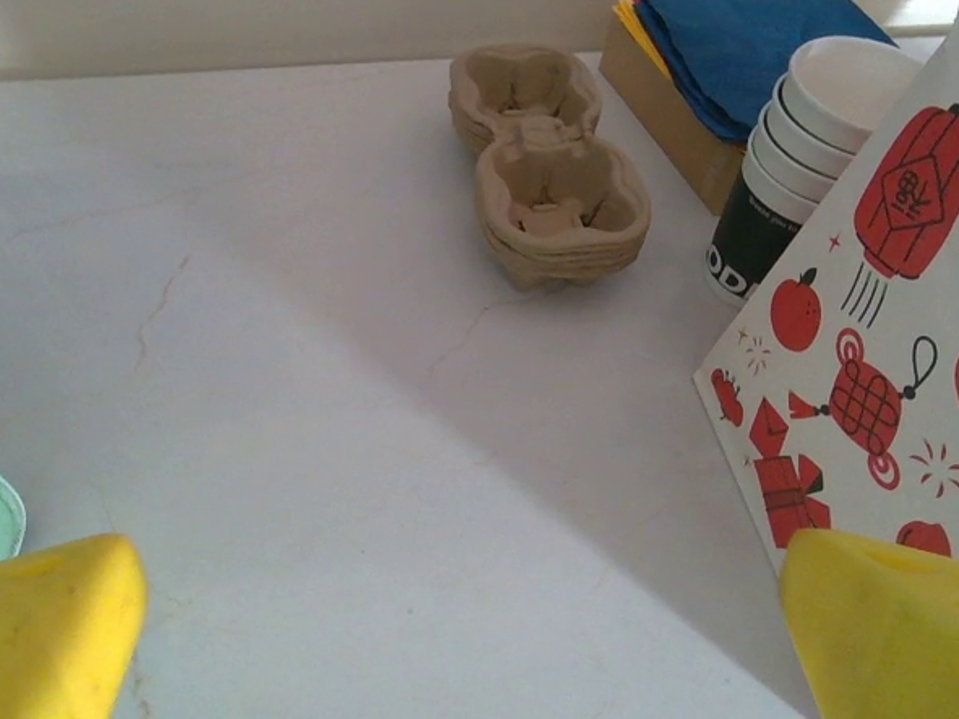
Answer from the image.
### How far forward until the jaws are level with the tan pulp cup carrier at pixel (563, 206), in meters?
about 0.373m

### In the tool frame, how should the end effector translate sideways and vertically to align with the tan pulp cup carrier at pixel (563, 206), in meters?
right by 0.075m, down by 0.045m

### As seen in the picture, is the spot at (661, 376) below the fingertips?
no

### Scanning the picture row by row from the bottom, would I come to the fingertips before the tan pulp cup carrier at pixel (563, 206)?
yes

